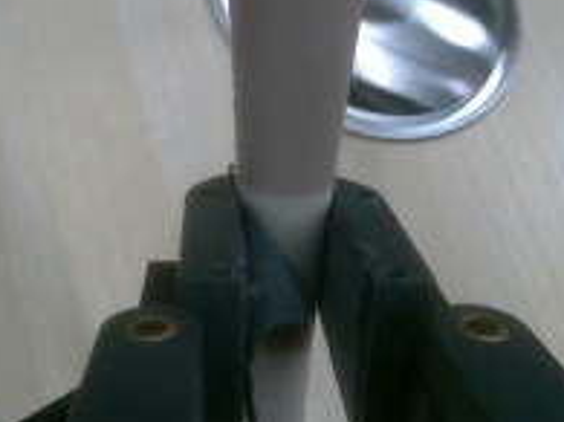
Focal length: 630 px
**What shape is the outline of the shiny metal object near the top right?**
It has a round outline.

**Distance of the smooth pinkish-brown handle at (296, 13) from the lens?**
6.8 cm.

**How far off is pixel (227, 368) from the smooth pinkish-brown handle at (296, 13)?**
4.2 cm.

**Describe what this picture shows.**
Dark gripper jaws hold a smooth, pale rod-like object above a light wood-look surface, with a shiny metal item partly in view behind it.

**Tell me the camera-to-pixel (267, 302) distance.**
9.1 cm.

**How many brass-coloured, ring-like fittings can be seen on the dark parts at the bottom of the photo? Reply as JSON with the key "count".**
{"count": 2}

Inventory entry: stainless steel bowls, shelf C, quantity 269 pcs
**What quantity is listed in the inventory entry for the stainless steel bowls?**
269 pcs

